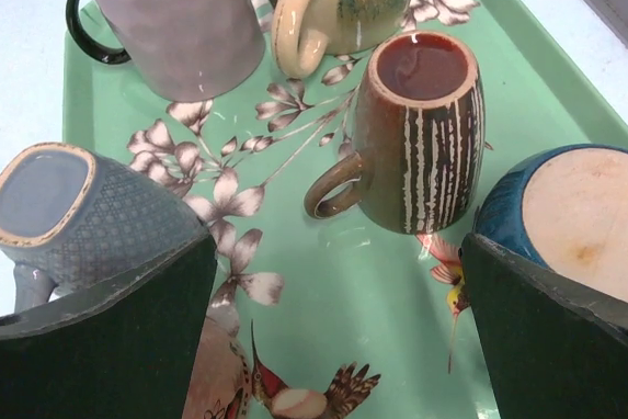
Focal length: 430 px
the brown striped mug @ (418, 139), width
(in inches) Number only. 2.5
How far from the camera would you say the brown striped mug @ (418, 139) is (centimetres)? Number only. 16.3
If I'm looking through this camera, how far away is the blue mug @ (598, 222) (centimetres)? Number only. 15.0
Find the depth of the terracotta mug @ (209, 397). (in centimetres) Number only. 15.7
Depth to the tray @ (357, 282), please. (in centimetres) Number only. 21.3
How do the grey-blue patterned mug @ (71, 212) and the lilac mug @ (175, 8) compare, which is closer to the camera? grey-blue patterned mug
